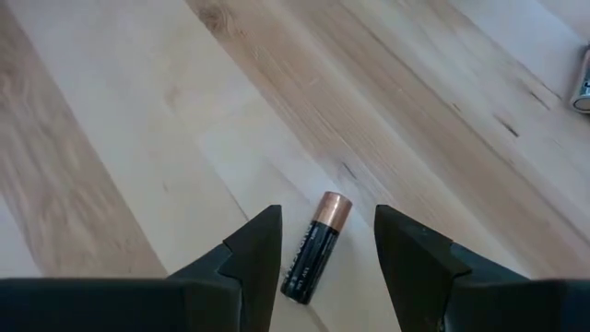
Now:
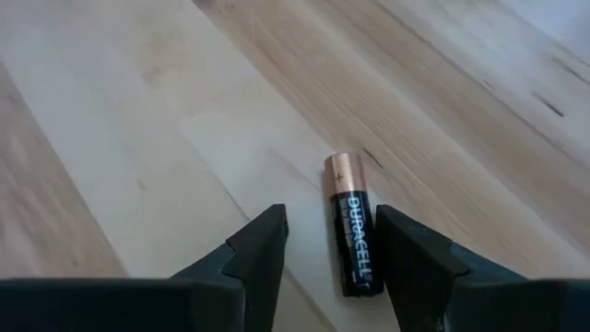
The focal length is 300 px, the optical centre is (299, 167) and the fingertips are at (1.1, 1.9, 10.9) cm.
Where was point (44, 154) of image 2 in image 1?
[93, 162]
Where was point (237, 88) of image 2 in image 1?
[243, 110]
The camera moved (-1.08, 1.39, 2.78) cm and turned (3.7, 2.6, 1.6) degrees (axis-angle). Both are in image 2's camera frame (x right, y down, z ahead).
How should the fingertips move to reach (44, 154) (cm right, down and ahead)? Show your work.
Same point in image 1: (93, 162)
Lens distortion: small
Without the rotation = (93, 162) rotated by (-3.7, -2.6, -1.6) degrees = (72, 188)
Disparity in y = 188 - 154 = 34 px
Pixels from centre = 188 - 167 = 21 px
Depth = (focal length * move down - pixels from centre * move ahead) / disparity = (300 * 1.39 - 21 * 2.78) / 34 = (417 - 58.38) / 34 = 358.62 / 34 = 10.5 cm
Right of the camera = (x - centre x) * depth / focal length = (44 - 299) * 10.5 / 300 = -8.9 cm
Down from the camera = (y - centre y) * depth / focal length = (154 - 167) * 10.5 / 300 = -0.5 cm
Offset = (right, down, depth) - fingertips = (-8.9, -0.5, 10.5) - (1.1, 1.9, 10.9) = (-10.0, -2.4, -0.4) cm
Between the fingers? no
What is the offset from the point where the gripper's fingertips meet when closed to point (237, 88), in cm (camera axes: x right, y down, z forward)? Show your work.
Same point in image 1: (243, 110)
Lens distortion: small
Without the rotation = (243, 110) rotated by (-3.7, -2.6, -1.6) degrees = (228, 131)
Disparity in y = 131 - 88 = 43 px
Pixels from centre = 131 - 167 = -36 px
Depth = (focal length * move down - pixels from centre * move ahead) / disparity = (300 * 1.39 - (-36) * 2.78) / 43 = (417 - (-100.08)) / 43 = 517.08 / 43 = 12.0 cm
Right of the camera = (x - centre x) * depth / focal length = (237 - 299) * 12.0 / 300 = -2.5 cm
Down from the camera = (y - centre y) * depth / focal length = (88 - 167) * 12.0 / 300 = -3.2 cm
Offset = (right, down, depth) - fingertips = (-2.5, -3.2, 12.0) - (1.1, 1.9, 10.9) = (-3.6, -5.1, 1.1) cm
Between the fingers? no
